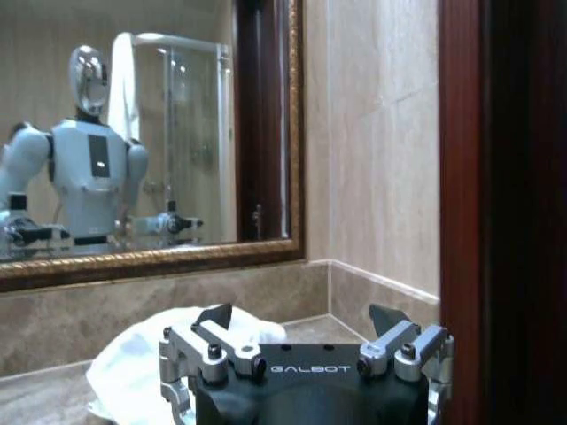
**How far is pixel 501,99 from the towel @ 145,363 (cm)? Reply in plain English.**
The Euclidean distance from pixel 501,99 to the towel @ 145,363 measures 58.5 centimetres.

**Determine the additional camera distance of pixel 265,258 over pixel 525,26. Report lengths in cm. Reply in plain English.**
Along the depth axis, pixel 265,258 lies beyond pixel 525,26 by 31.0 centimetres.

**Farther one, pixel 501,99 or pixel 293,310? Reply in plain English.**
Given pixel 501,99 and pixel 293,310, the farther one from the lens is pixel 293,310.

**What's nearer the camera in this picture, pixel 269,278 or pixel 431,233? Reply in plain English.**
Looking at pixel 269,278 and pixel 431,233, the camera sits closer to pixel 431,233.

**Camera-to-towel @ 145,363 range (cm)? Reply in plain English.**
Looking through the camera, the towel @ 145,363 is about 41.9 centimetres away.

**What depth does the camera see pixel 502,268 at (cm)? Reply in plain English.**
The camera is separated from pixel 502,268 by 40.5 centimetres.

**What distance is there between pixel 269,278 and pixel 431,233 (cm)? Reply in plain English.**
The distance from pixel 269,278 to pixel 431,233 is 39.0 centimetres.

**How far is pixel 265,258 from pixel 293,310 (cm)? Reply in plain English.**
The straight-line distance between pixel 265,258 and pixel 293,310 is 12.9 centimetres.

